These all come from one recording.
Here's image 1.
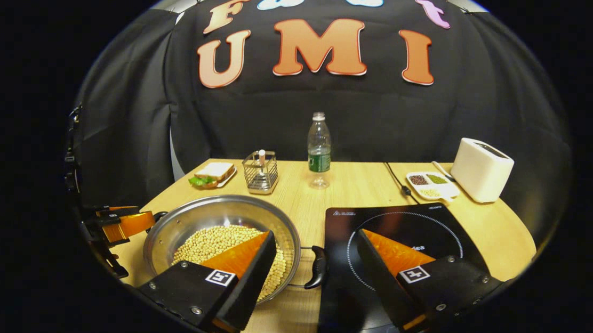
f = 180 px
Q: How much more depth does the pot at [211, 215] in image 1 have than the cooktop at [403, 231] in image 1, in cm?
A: 9.2 cm
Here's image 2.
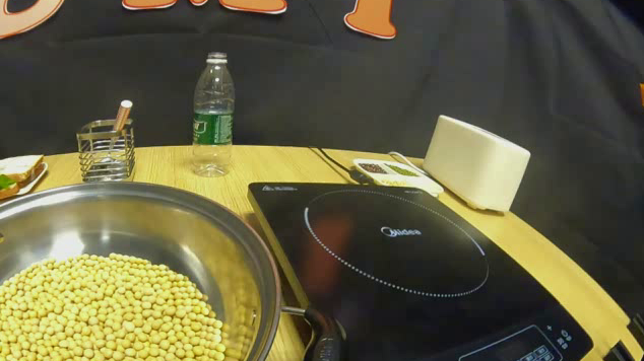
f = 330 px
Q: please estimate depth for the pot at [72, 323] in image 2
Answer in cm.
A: 15.1 cm
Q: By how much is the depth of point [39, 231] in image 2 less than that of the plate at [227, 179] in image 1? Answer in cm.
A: 33.7 cm
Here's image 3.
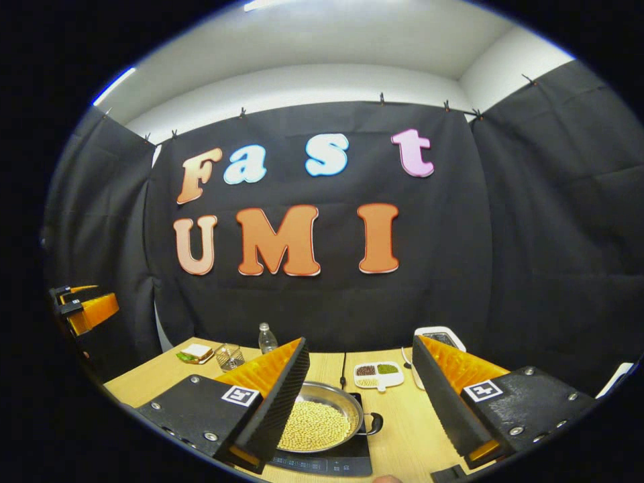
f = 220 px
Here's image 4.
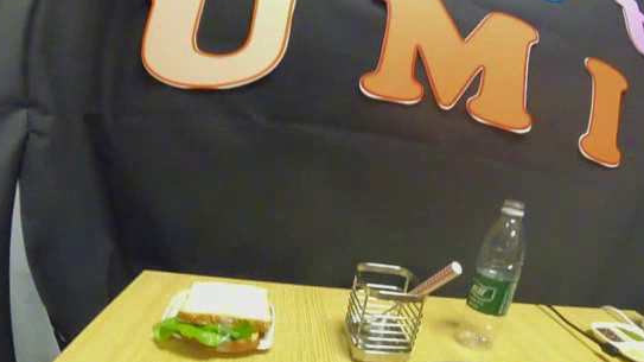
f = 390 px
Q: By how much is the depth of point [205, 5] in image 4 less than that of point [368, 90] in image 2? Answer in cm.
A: 21.6 cm
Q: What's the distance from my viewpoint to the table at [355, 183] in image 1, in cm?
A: 49.7 cm
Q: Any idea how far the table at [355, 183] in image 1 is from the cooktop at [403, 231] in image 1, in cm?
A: 27.4 cm
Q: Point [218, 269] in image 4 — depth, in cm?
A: 71.7 cm
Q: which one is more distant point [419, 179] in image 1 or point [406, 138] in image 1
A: point [406, 138] in image 1
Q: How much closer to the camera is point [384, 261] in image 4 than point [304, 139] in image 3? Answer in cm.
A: 18.1 cm
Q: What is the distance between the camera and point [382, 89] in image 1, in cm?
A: 54.2 cm
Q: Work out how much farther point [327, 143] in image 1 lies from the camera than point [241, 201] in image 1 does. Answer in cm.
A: 11.4 cm
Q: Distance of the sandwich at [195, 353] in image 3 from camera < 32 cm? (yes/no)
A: no
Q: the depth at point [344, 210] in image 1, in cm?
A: 31.6 cm
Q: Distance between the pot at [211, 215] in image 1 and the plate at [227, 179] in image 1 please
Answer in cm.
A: 23.6 cm
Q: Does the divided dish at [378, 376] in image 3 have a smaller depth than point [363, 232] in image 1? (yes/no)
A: no
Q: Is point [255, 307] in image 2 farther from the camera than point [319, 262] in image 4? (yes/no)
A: no
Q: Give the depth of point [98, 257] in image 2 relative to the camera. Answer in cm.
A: 22.4 cm
